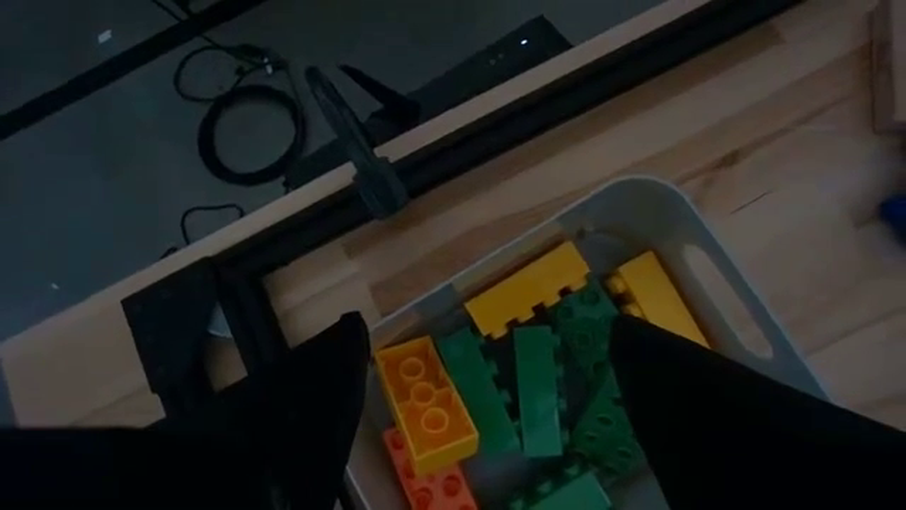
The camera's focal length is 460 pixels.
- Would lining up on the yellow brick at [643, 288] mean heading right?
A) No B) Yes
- B)
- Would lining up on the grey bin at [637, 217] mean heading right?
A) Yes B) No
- A)
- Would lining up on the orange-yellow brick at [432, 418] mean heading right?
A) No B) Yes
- A)
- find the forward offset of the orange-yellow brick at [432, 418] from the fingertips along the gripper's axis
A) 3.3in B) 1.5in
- A)
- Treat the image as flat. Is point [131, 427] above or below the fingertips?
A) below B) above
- A)
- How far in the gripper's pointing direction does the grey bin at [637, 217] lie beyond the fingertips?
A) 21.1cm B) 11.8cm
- B)
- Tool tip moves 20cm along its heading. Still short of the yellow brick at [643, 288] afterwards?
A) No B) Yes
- A)
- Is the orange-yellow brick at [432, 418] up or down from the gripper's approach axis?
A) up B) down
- B)
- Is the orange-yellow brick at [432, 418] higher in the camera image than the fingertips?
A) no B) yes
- A)
